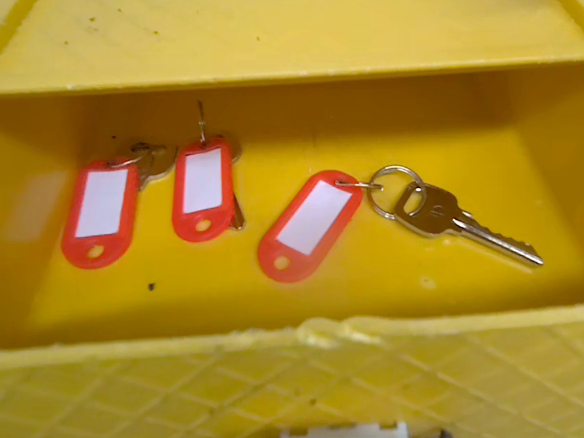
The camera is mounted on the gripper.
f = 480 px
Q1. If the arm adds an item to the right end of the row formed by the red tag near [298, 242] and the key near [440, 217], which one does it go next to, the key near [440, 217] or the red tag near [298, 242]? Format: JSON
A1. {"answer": "the key"}

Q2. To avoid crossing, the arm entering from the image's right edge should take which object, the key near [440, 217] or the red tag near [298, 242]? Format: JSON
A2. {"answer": "the key"}

